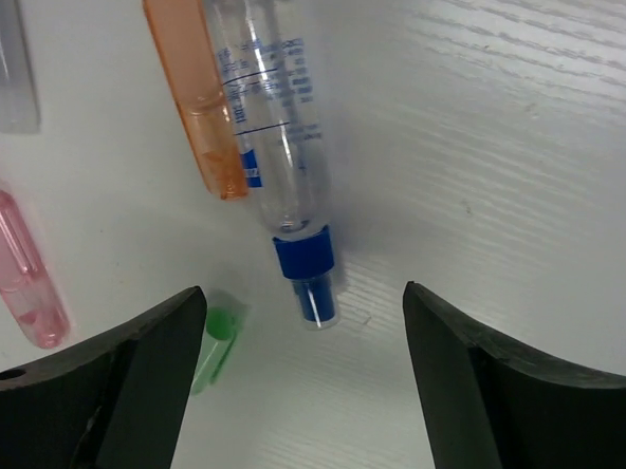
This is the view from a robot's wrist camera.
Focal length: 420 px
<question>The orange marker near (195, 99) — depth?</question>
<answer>Close to 16.7 cm.</answer>
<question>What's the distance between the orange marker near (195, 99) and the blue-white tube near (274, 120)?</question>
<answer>4.0 cm or so.</answer>
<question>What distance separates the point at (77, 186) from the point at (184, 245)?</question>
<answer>Approximately 5.8 cm.</answer>
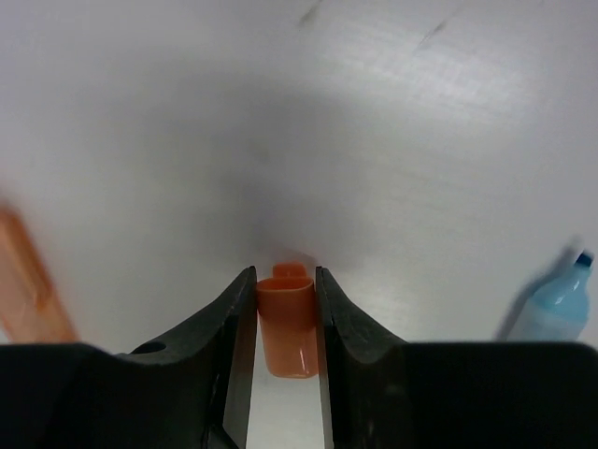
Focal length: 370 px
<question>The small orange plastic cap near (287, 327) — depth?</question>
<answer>Close to 13.7 cm.</answer>
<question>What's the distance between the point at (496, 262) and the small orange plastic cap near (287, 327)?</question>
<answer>9.4 cm or so.</answer>
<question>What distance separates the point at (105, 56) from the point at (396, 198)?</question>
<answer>Approximately 12.3 cm.</answer>
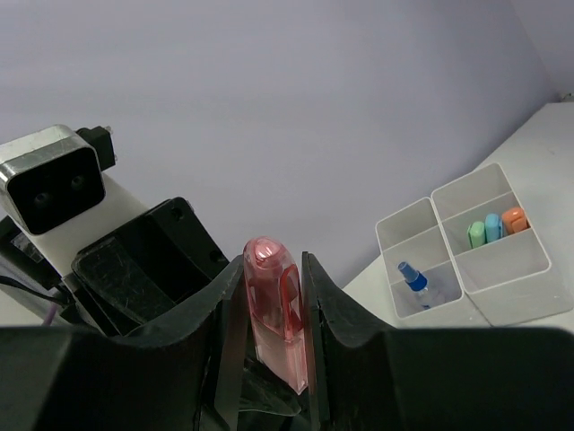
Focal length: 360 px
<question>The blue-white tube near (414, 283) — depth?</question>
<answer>Close to 44.3 cm.</answer>
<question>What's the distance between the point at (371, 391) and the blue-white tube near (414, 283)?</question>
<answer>43.4 cm or so.</answer>
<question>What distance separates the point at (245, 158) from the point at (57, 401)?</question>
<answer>Approximately 65.6 cm.</answer>
